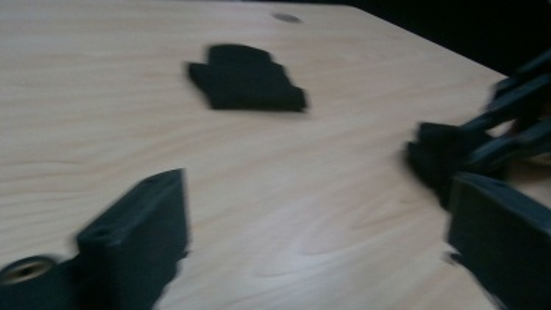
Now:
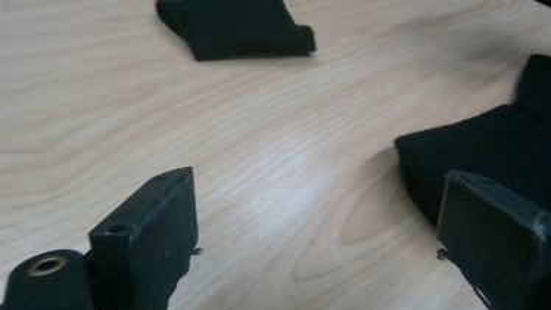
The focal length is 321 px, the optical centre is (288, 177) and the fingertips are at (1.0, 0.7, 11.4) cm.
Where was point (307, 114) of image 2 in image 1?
[295, 155]
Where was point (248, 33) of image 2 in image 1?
[253, 90]
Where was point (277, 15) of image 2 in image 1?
[279, 78]
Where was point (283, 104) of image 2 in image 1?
[275, 146]
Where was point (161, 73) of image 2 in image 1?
[181, 115]
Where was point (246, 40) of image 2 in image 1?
[251, 95]
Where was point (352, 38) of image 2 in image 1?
[344, 101]
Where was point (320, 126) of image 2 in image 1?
[304, 165]
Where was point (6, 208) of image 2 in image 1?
[46, 199]
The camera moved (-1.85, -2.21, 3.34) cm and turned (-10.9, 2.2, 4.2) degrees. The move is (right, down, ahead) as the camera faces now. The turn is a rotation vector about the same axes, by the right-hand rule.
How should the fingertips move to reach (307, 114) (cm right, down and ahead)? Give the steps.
Match in image 1: (295, 155)
Lens distortion: small
With the camera's turn undone = (295, 155) rotated by (10.9, -2.2, -4.2) degrees = (279, 92)
Shift in x = 279 - 307 = -28 px
Pixels from centre = 279 - 288 = -9 px
Depth = (focal length * move right - pixels from centre * move ahead) / shift = (321 * (-1.85) - (-9) * 3.34) / (-28) = (-593.85 - (-30.06)) / (-28) = -563.79 / (-28) = 20.1 cm
Right of the camera = (x - centre x) * depth / focal length = (307 - 288) * 20.1 / 321 = 1.2 cm
Down from the camera = (y - centre y) * depth / focal length = (114 - 177) * 20.1 / 321 = -3.9 cm
From the fingertips = (right, down, depth) - fingertips = (1.2, -3.9, 20.1) - (1.0, 0.7, 11.4) = (0.2, -4.6, 8.7) cm
Between the fingers? no
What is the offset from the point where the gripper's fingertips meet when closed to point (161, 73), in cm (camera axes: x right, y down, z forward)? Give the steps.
Match in image 1: (181, 115)
Lens distortion: small, but the shift is too small to rely on once the turn is undone
Depth: about 19.9 cm
Right of the camera = (x - centre x) * depth / focal length = (161 - 288) * 19.9 / 321 = -7.9 cm
Down from the camera = (y - centre y) * depth / focal length = (73 - 177) * 19.9 / 321 = -6.4 cm
From the fingertips = (right, down, depth) - fingertips = (-7.9, -6.4, 19.9) - (1.0, 0.7, 11.4) = (-8.9, -7.1, 8.5) cm
Between the fingers? no
